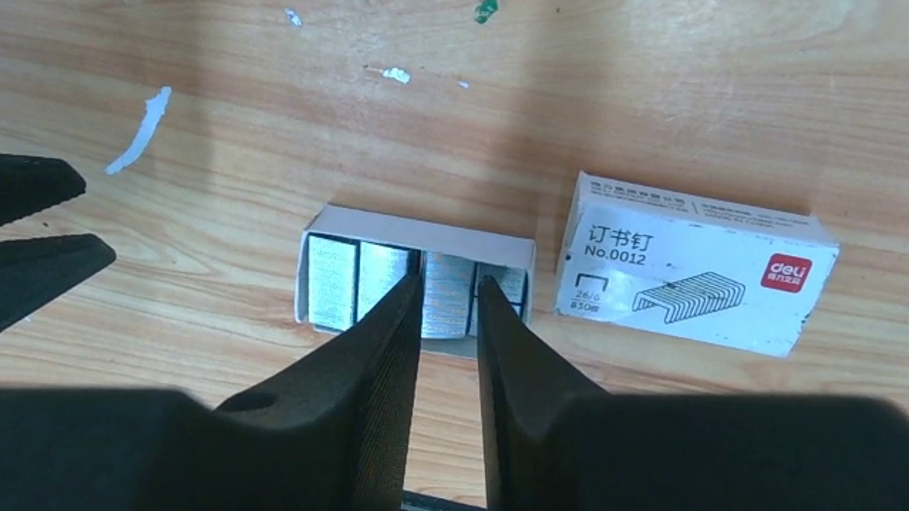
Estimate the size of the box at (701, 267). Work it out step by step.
Real size ≈ 5.5 cm
Opposite edges: (564, 241), (819, 291)
Size in pixels = sqrt((819 - 564)^2 + (291 - 241)^2) = 260 px
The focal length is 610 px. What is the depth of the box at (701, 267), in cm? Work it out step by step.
Distance from the camera = focal length * real size / size in pixels = 610 * 5.5 / 260 = 12.9 cm
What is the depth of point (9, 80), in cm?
15.6
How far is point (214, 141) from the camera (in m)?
0.15
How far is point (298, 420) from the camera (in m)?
0.06
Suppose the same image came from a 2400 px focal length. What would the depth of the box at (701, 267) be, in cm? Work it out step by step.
Distance from the camera = focal length * real size / size in pixels = 2400 * 5.5 / 260 = 50.8 cm
